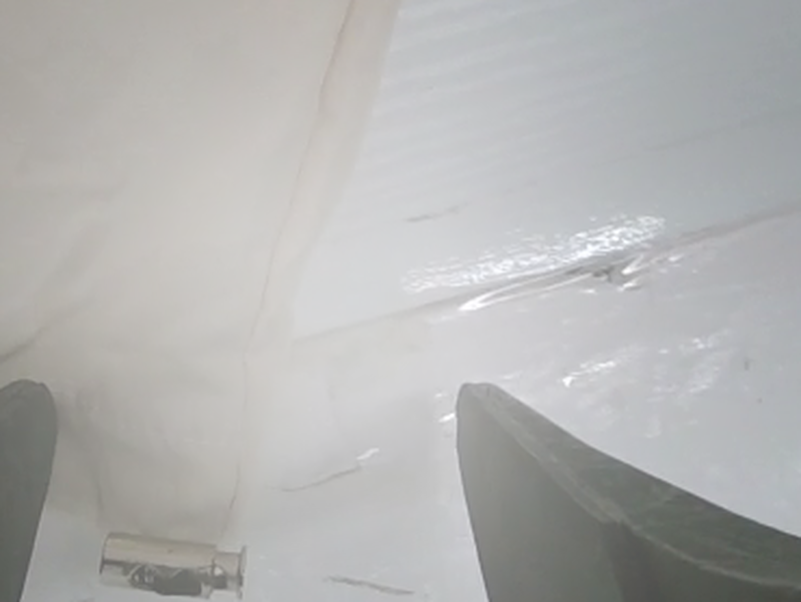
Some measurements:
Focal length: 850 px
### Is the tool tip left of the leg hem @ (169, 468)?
no

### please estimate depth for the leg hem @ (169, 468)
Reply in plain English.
The leg hem @ (169, 468) lies at roughly 15.8 cm from the camera.

